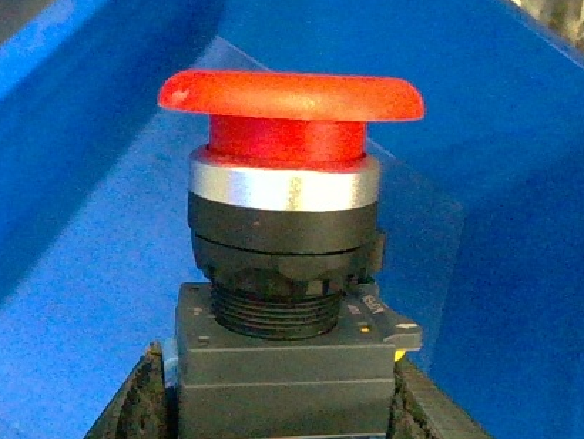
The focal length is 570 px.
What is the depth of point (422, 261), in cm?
49.7
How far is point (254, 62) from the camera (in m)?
0.527
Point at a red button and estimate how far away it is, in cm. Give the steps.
Position in the image: (288, 107)
Edges: (288, 162), (292, 74)
Size in the image = √((292 - 288)² + (162 - 74)²) = 88 px
Physical size ≈ 1.2 cm
Depth = focal length × physical size / size in the image = 570 × 1.2 / 88 = 7.8 cm
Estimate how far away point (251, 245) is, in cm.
7.9
